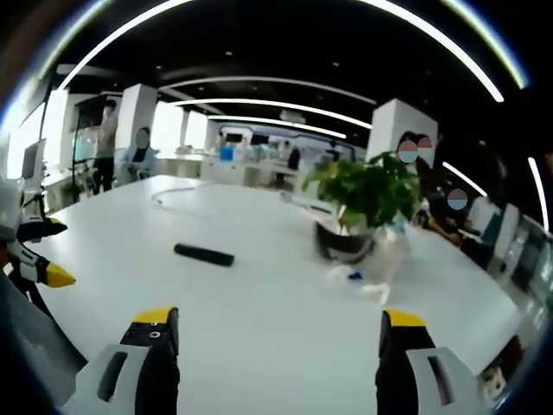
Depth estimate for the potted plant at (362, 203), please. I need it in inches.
Approx. 17.8 in
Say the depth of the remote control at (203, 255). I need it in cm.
Approx. 38.2 cm
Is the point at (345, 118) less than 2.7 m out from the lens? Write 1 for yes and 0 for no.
0
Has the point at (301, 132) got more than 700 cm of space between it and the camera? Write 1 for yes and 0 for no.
0
